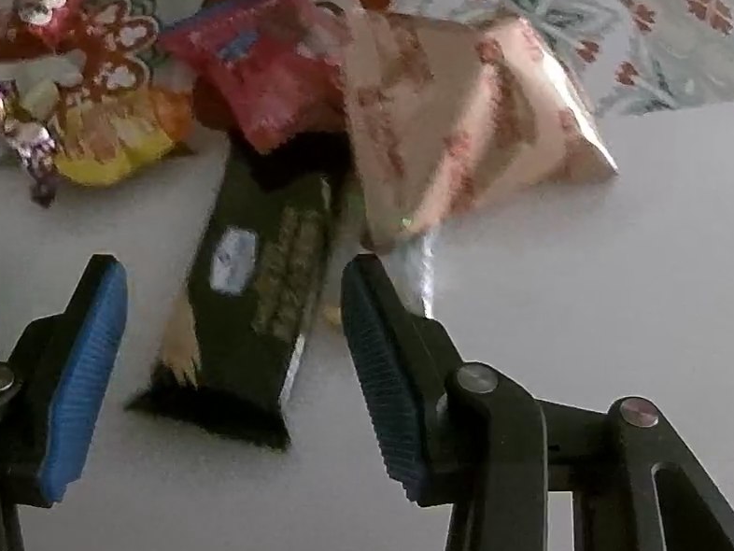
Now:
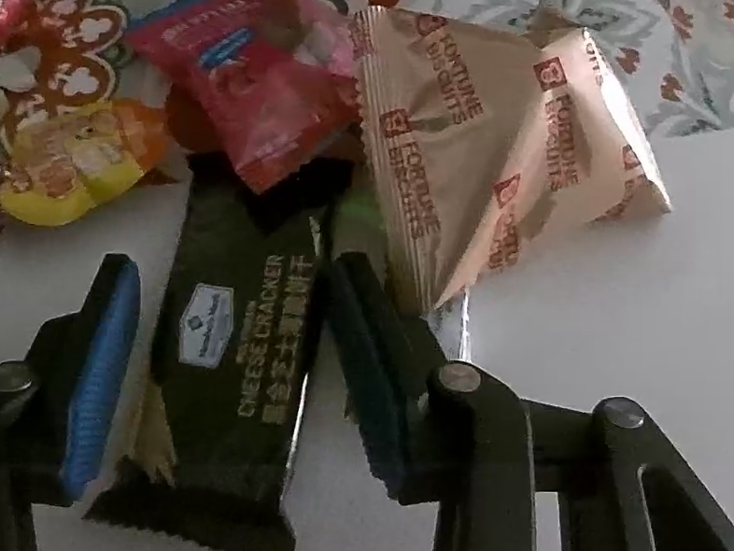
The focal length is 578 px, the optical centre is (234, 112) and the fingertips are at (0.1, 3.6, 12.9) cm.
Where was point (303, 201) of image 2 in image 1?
[313, 166]
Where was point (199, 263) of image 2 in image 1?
[225, 213]
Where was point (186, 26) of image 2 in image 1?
[207, 30]
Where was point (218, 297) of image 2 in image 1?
[243, 239]
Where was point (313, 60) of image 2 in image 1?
[310, 54]
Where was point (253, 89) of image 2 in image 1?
[261, 76]
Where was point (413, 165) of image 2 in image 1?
[383, 129]
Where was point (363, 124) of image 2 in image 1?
[345, 99]
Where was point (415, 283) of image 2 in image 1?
[385, 220]
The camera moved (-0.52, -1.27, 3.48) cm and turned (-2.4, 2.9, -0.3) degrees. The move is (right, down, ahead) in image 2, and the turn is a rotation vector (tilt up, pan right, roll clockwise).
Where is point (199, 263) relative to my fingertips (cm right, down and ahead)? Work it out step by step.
Match in image 1: (225, 213)
Lens distortion: small
With the camera's turn undone = (225, 213) rotated by (2.4, -2.9, 0.3) degrees = (195, 188)
Shift in y = 188 − 263 = -75 px
Pixels from centre = 188 − 112 = 76 px
Depth = (focal length × move down − pixels from centre × move ahead) / shift = (578 × (-1.27) − 76 × 3.48) / (-75) = (-734.06 − 264.48) / (-75) = -998.54 / (-75) = 13.3 cm
Right of the camera = (x − centre x) × depth / focal length = (199 − 234) × 13.3 / 578 = -0.8 cm
Down from the camera = (y − centre y) × depth / focal length = (263 − 112) × 13.3 / 578 = 3.5 cm
From the fingertips = (right, down, depth) − fingertips = (-0.8, 3.5, 13.3) − (0.1, 3.6, 12.9) = (-0.9, -0.1, 0.4) cm
Would closing now pinch that exact spot? yes
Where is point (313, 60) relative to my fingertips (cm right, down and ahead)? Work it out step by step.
Match in image 1: (310, 54)
Lens distortion: small
With the camera's turn undone = (310, 54) rotated by (2.4, -2.9, 0.3) degrees = (281, 30)
Shift in x = 281 − 313 = -32 px
Pixels from centre = 281 − 234 = 47 px
Depth = (focal length × move right − pixels from centre × move ahead) / shift = (578 × (-0.52) − 47 × 3.48) / (-32) = (-300.56 − 163.56) / (-32) = -464.12 / (-32) = 14.5 cm
Right of the camera = (x − centre x) × depth / focal length = (313 − 234) × 14.5 / 578 = 2.0 cm
Down from the camera = (y − centre y) × depth / focal length = (60 − 112) × 14.5 / 578 = -1.3 cm
From the fingertips = (right, down, depth) − fingertips = (2.0, -1.3, 14.5) − (0.1, 3.6, 12.9) = (1.9, -4.9, 1.6) cm
Would closing now pinch that exact spot? no
